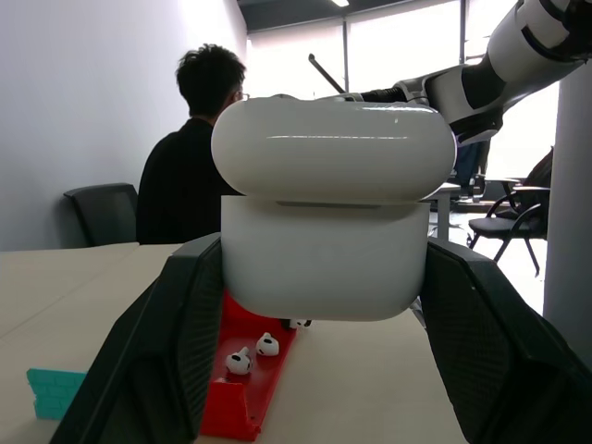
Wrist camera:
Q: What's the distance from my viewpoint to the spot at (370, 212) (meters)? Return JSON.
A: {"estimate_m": 0.084}
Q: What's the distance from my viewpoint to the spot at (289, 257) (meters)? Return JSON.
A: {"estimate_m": 0.085}
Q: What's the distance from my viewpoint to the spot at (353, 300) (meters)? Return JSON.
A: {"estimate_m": 0.085}
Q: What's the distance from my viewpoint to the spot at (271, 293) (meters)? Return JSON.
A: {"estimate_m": 0.087}
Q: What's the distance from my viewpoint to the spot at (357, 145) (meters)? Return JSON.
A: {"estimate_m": 0.074}
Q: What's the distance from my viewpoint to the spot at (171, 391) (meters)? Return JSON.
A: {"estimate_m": 0.063}
